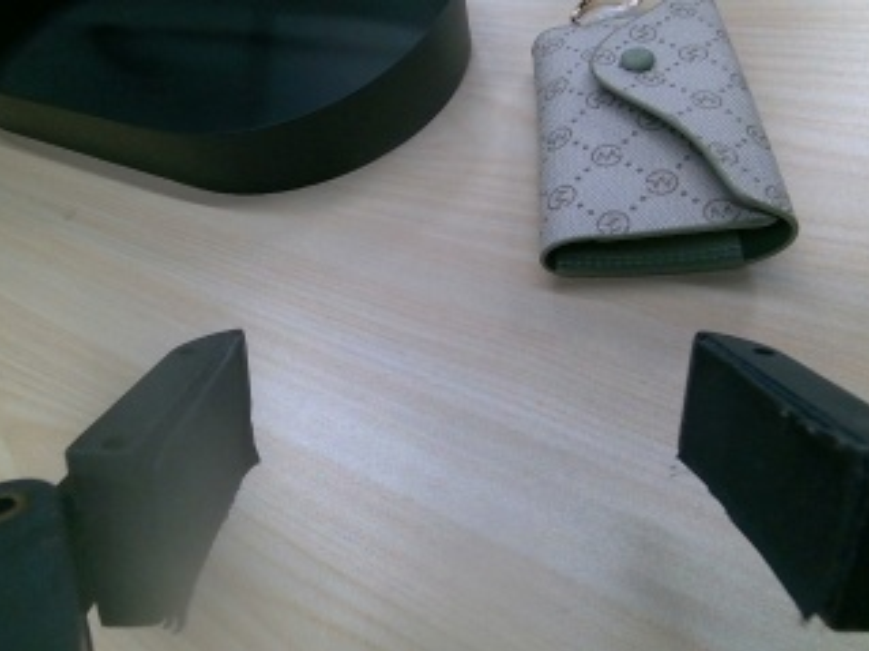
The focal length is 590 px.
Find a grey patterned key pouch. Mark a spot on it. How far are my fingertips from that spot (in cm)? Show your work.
Where the fingertips would meet: pixel (459, 360), depth ~ 11.2 cm
Grey patterned key pouch: pixel (666, 194), depth ~ 16.0 cm
Forward = object depth - fingertip depth = 16.0 - 11.2 = 4.8 cm
Right of the fingertips ~ 6.0 cm
Down from the fingertips ~ -4.2 cm
Total distance = sqrt(forward**2 + right**2 + down**2) = sqrt(4.8**2 + 6.0**2 + (-4.2)**2) = 8.8 cm
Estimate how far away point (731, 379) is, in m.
0.084
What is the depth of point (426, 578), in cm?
13.9
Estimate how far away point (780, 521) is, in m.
0.076
